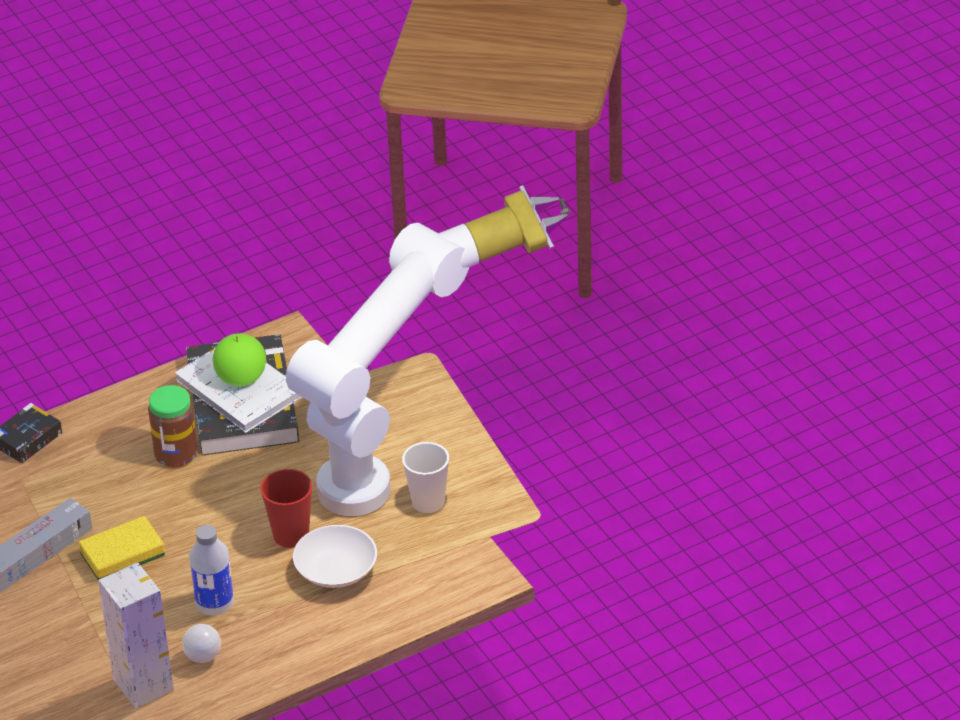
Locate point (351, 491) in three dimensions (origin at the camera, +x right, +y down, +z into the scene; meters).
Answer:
(-0.196, 0.201, 5.198)

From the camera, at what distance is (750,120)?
24.148 feet

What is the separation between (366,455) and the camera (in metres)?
5.139

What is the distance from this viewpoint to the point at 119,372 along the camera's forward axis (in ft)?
22.368

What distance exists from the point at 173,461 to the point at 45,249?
6.291 ft

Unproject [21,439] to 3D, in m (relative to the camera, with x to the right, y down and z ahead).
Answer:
(-0.717, 0.124, 5.321)

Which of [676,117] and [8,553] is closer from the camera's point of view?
[8,553]

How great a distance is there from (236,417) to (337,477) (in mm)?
221

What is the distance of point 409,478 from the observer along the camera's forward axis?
16.940 feet

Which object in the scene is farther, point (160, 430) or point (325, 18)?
point (325, 18)

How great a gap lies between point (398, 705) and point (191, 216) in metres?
1.480

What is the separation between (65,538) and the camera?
5.166 metres

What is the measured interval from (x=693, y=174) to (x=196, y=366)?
207.6 cm

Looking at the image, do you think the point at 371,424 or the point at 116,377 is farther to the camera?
the point at 116,377

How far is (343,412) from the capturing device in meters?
5.040

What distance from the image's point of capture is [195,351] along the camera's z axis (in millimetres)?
5455

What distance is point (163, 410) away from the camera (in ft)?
17.140
